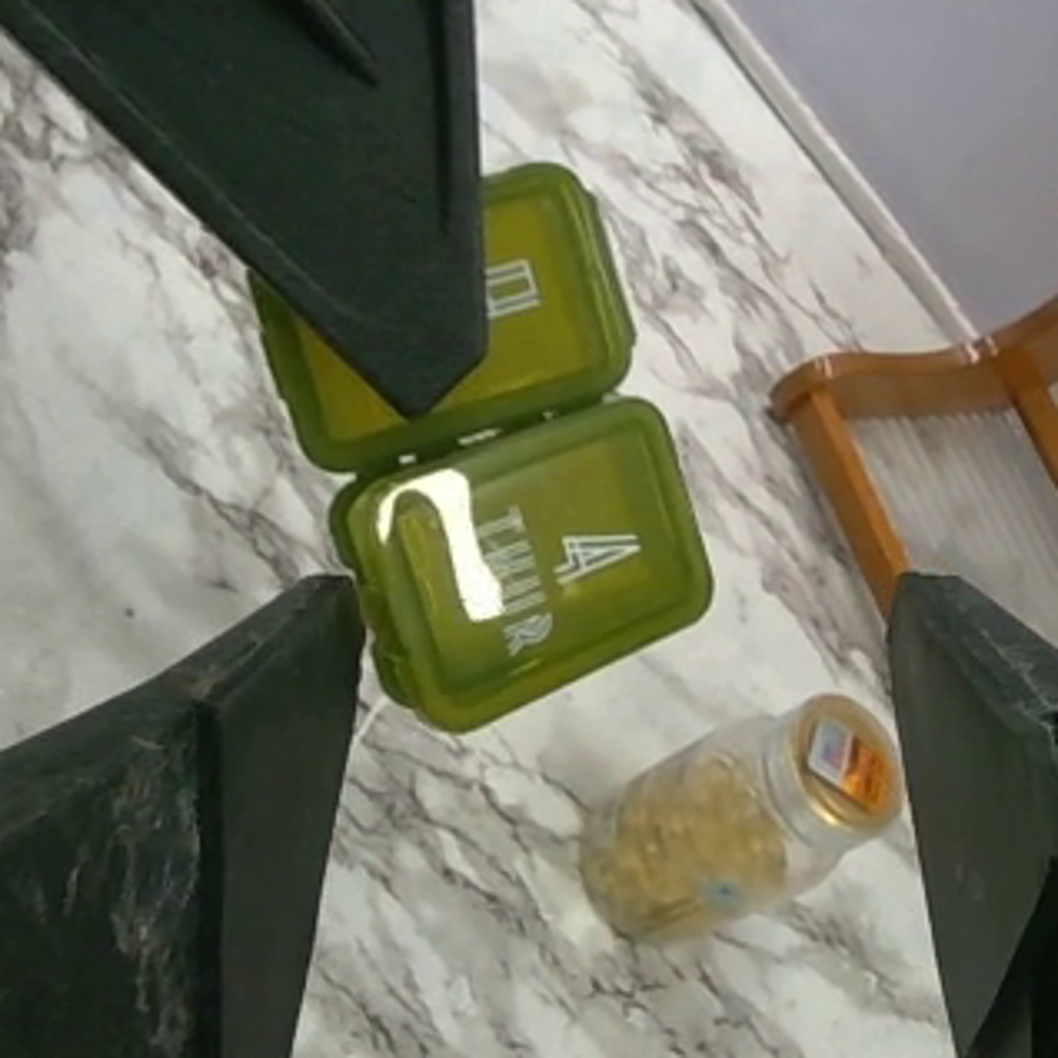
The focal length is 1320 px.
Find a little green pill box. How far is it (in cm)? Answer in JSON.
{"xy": [527, 560], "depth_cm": 14.9}
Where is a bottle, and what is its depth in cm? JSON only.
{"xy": [740, 820], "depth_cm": 34.8}
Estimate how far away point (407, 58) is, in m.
0.14
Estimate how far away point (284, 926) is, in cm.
11.8
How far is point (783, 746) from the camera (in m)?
0.34
